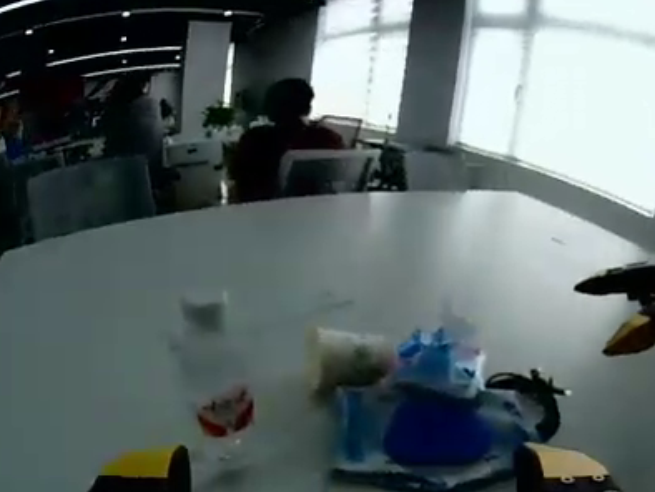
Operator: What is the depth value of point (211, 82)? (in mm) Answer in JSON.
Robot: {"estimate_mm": 5005}
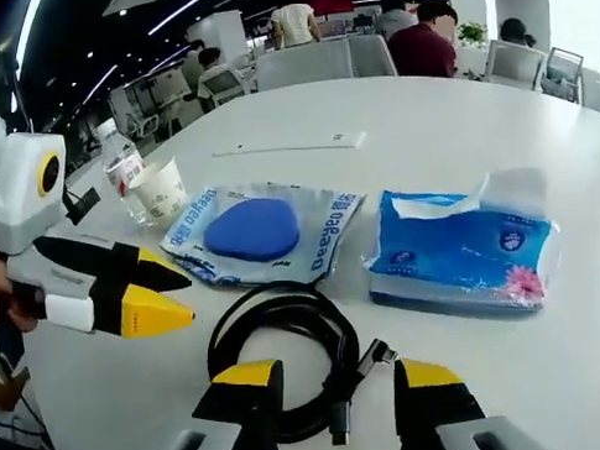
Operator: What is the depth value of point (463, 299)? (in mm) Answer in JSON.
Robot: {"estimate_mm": 148}
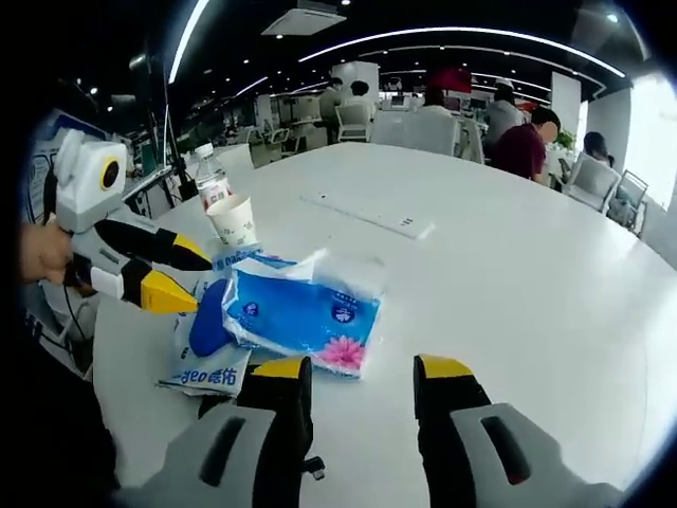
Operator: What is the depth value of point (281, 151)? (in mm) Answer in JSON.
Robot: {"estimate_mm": 4290}
